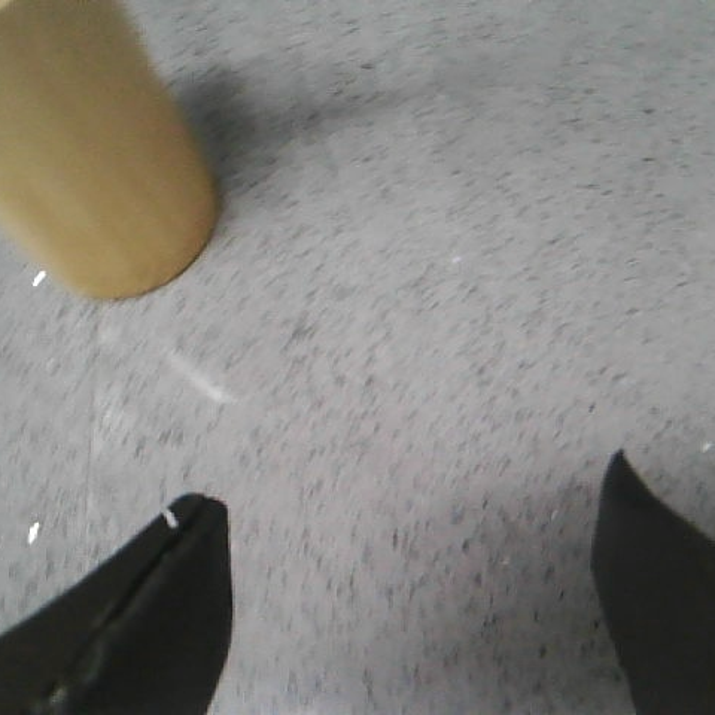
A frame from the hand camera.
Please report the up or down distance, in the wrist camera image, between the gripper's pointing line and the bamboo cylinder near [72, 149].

Up: 4.5cm

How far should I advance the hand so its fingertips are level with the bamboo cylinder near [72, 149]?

14.5cm

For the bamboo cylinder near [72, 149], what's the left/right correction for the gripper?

Left: 10.7cm

